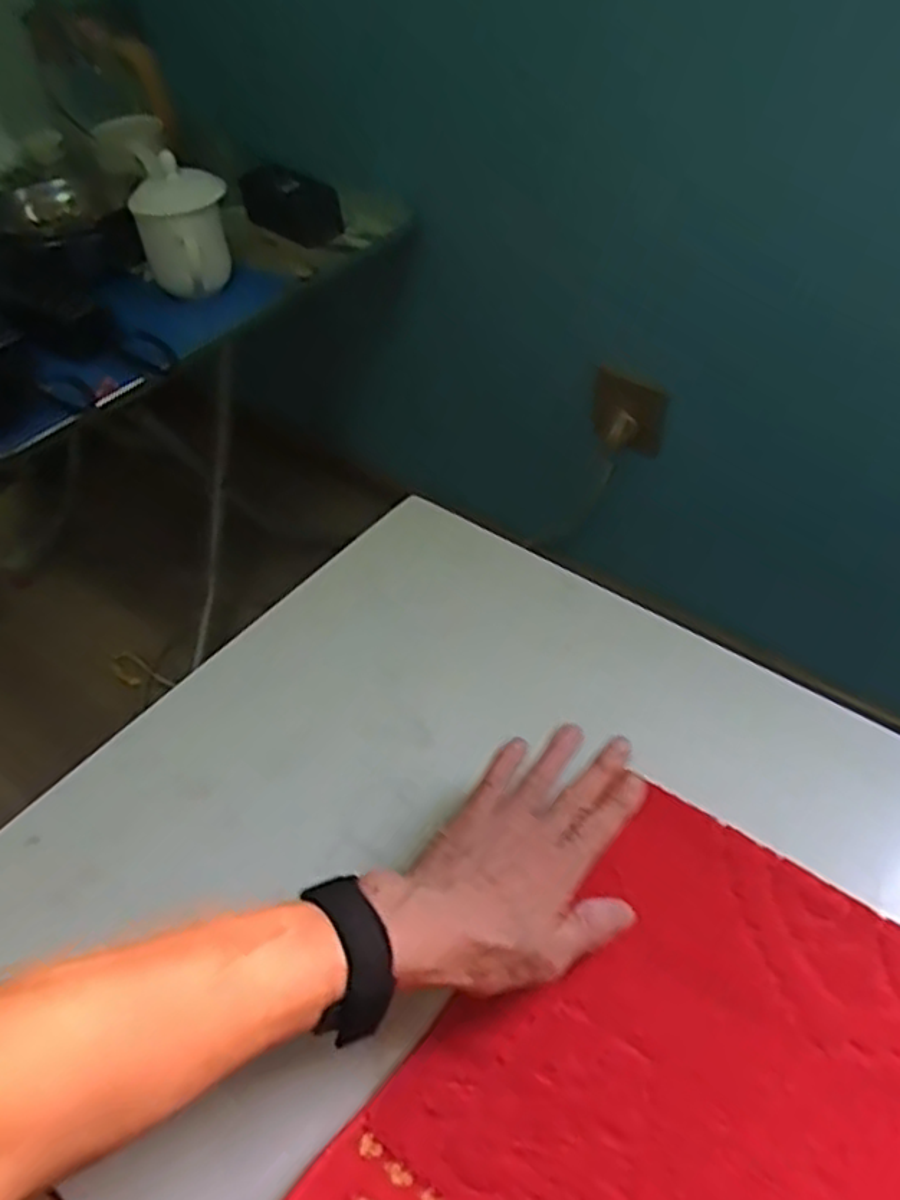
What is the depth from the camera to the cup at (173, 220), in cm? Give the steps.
Edge pixels: (169, 150), (181, 299)
Physical size across the line of sight ≈ 15.0 cm
Size in pixels = √((181 − 169)² + (299 − 150)²) = 149 px
Focal length ≈ 860 px
Depth = focal length × physical size / size in pixels = 860 × 15.0 / 149 = 86.6 cm
